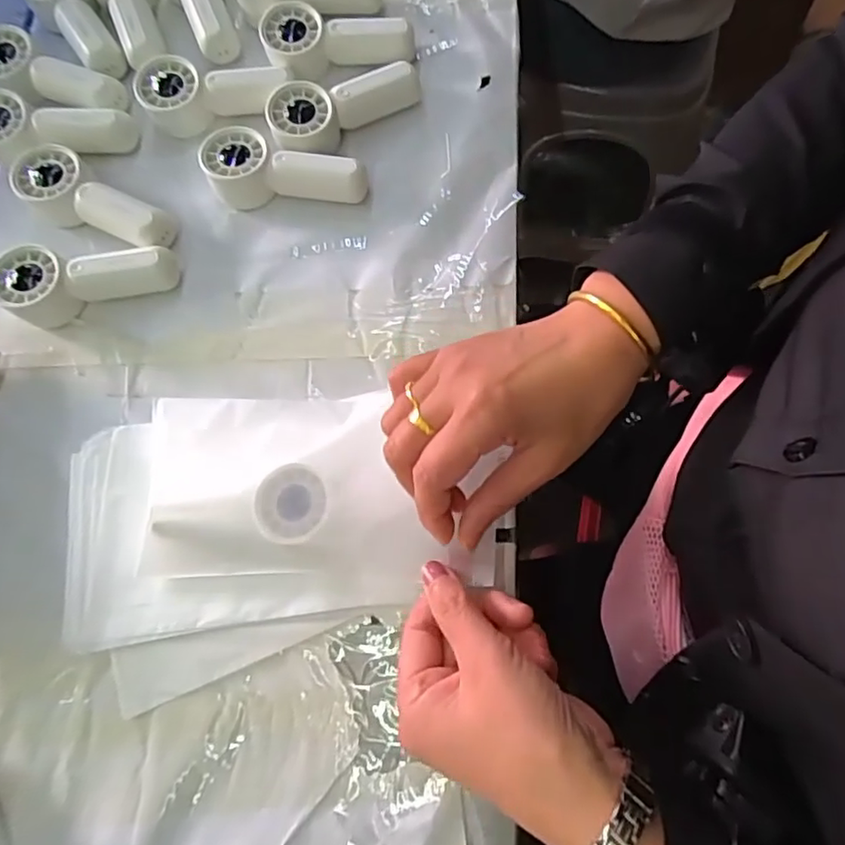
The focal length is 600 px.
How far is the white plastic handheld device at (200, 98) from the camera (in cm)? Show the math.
Edges: (131, 82), (268, 99)
Real span ≈ 10.2 cm
Span in pixels = √((268 - 131)² + (99 - 82)²) = 138 px
Depth = focal length · real span / span in pixels = 600 · 10.2 / 138 = 44.3 cm
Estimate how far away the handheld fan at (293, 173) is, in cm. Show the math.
Edges: (200, 168), (362, 168)
Real span ≈ 11.4 cm
Span in pixels = 362 - 200 = 162 px
Depth = focal length · real span / span in pixels = 600 · 11.4 / 162 = 42.2 cm
